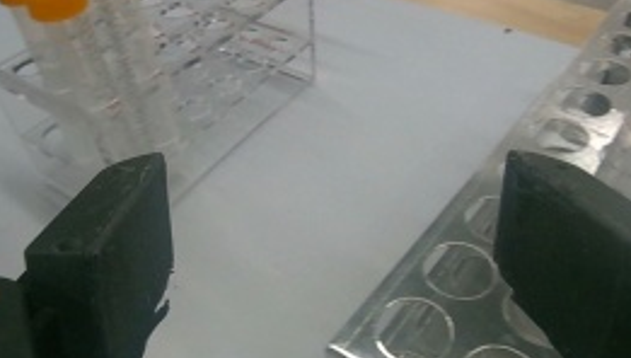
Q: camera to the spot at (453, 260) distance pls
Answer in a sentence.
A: The depth at the spot at (453, 260) is 5.8 inches.
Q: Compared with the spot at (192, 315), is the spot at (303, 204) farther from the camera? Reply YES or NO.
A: YES
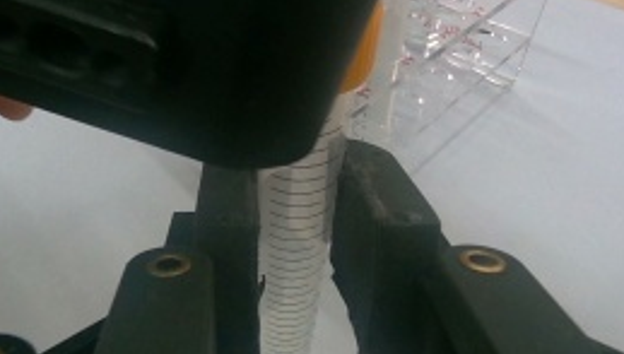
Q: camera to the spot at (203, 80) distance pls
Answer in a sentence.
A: The depth at the spot at (203, 80) is 2.0 inches.
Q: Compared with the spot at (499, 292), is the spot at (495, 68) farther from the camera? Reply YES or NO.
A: YES
